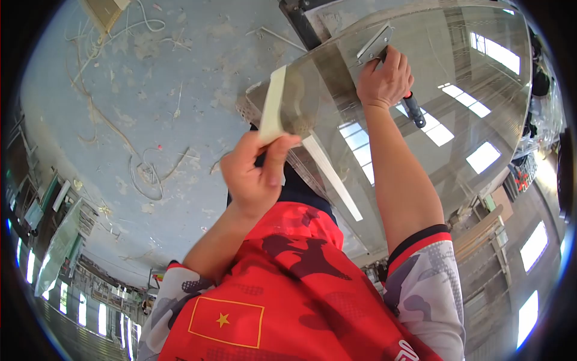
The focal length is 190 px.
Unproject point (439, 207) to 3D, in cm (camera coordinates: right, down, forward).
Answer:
(19.8, 4.2, 18.4)

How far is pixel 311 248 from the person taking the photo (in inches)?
11.26

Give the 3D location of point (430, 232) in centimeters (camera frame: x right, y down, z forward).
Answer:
(17.5, 7.1, 17.4)

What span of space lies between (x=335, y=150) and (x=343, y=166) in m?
0.226

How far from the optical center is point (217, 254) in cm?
25.8

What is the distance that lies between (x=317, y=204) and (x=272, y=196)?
0.340 m

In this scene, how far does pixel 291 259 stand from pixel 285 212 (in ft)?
0.719

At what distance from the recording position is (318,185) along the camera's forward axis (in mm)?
507

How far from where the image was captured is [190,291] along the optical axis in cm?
22.3

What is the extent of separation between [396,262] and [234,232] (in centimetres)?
22.0

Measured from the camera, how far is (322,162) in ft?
1.456

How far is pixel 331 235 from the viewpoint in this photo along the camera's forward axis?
0.487 metres

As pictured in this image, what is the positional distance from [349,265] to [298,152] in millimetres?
262

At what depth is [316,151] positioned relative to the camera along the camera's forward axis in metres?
0.417

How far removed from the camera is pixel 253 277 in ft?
0.664

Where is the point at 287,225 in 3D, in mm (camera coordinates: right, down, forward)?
(-7, 121, 444)

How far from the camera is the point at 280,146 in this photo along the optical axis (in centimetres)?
19.6
